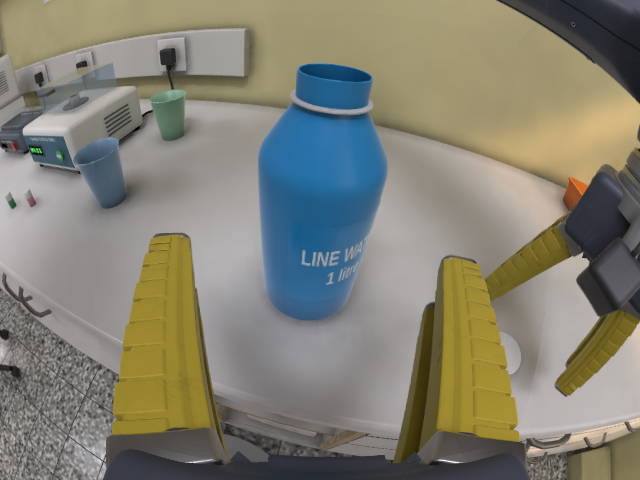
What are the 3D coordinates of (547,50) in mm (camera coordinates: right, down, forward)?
(466, -388, 377)

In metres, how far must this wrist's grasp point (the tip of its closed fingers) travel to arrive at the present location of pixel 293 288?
0.086

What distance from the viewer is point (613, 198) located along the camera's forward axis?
4.26 inches

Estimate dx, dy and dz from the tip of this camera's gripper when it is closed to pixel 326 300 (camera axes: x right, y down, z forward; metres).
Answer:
(0.008, 0.030, 0.096)

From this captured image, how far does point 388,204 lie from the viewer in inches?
16.02

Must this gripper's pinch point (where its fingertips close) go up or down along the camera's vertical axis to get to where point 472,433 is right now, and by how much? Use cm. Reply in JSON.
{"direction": "down", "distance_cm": 2.4}

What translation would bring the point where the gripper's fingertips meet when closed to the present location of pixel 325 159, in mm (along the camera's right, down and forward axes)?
(5, -64, 7)

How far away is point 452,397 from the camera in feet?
0.208

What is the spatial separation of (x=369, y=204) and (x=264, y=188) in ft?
0.217

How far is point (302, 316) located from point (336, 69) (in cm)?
20.2

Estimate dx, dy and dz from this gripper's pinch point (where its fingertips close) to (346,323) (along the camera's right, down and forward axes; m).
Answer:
(0.028, 0.059, 0.126)

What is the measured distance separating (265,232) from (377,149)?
97 millimetres

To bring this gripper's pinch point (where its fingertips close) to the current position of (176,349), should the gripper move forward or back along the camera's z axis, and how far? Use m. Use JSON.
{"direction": "back", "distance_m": 0.077}

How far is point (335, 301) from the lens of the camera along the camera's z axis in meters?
0.250

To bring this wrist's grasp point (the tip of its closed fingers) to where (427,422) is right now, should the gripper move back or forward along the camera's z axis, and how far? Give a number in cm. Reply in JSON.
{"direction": "back", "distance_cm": 8.1}

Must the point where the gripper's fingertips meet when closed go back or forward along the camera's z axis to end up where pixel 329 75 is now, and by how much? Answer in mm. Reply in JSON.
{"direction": "forward", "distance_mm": 22}

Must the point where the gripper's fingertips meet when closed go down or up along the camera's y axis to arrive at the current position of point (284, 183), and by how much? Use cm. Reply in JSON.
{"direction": "up", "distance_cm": 5.3}

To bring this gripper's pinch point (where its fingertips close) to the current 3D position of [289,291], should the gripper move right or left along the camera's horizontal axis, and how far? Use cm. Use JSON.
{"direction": "left", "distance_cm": 2.2}

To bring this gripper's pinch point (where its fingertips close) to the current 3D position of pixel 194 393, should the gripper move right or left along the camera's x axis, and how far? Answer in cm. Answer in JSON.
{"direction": "left", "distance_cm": 2.8}

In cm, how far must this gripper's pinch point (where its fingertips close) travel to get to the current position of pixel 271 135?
9.2
